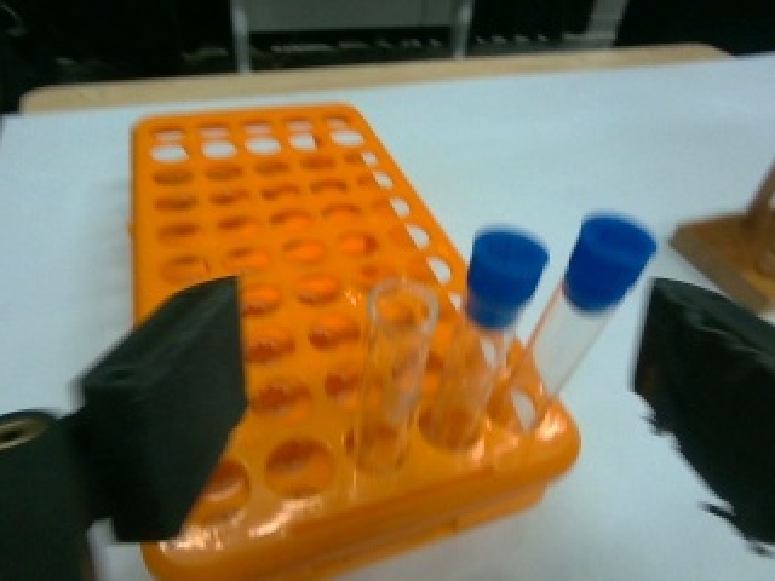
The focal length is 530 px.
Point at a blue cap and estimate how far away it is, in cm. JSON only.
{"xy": [616, 248], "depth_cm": 11.1}
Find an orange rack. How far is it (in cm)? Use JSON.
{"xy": [277, 199], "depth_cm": 23.6}
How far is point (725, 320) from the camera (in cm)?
7.7
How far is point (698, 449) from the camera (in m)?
0.078
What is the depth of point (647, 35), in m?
1.443
